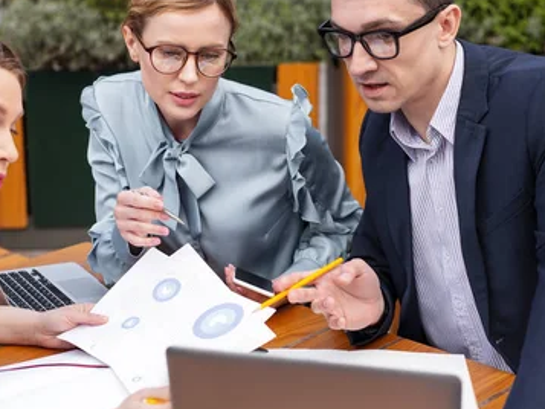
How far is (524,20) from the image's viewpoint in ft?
20.4

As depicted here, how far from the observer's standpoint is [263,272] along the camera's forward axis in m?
2.75

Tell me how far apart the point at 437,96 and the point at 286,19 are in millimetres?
3750

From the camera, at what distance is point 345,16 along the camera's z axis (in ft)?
6.91

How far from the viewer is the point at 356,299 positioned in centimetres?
213

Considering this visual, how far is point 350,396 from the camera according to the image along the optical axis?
1405mm

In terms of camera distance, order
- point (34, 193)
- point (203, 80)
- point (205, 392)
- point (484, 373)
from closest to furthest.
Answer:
point (205, 392), point (484, 373), point (203, 80), point (34, 193)

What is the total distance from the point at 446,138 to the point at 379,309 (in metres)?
0.40

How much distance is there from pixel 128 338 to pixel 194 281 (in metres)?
0.21

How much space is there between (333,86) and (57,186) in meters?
1.75

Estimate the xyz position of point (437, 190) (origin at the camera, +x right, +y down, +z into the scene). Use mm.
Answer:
(359, -32, 2255)

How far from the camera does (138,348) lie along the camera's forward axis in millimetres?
2055

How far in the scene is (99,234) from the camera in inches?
101

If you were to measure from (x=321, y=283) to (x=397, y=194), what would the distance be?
1.06 feet

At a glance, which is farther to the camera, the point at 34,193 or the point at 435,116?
the point at 34,193

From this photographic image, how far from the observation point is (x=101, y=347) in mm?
2083

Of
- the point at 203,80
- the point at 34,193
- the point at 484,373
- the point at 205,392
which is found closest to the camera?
the point at 205,392

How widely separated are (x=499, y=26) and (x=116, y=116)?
3991 mm

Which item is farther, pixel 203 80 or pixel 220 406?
pixel 203 80

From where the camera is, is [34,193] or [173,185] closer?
[173,185]

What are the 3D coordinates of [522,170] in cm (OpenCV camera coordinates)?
(51, -7, 213)

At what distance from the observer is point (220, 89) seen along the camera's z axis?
2681 mm

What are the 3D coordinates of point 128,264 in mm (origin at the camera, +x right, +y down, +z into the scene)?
(-353, 148, 2512)
